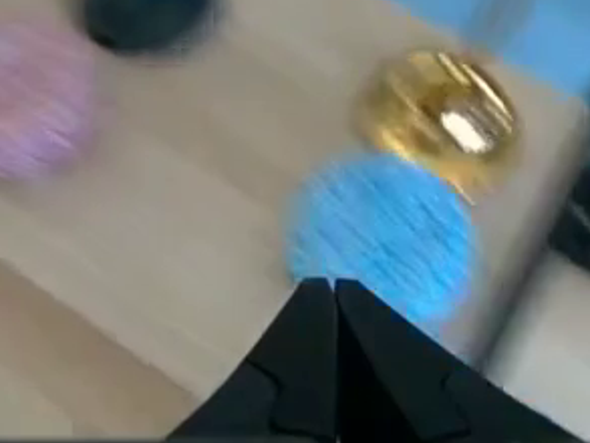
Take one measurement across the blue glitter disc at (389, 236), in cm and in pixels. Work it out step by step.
True size ≈ 6.7 cm
Edge pixels: (296, 197), (472, 271)
Size in the image = √((472 − 296)² + (271 − 197)²) = 191 px
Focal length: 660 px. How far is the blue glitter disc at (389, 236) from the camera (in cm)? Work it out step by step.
Distance = focal length × true size / size in the image = 660 × 6.7 / 191 = 23.2 cm
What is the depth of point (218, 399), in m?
0.067
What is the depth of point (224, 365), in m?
0.243
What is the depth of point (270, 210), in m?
0.267
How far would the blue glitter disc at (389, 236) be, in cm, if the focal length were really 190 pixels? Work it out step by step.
Distance = focal length × true size / size in the image = 190 × 6.7 / 191 = 6.7 cm
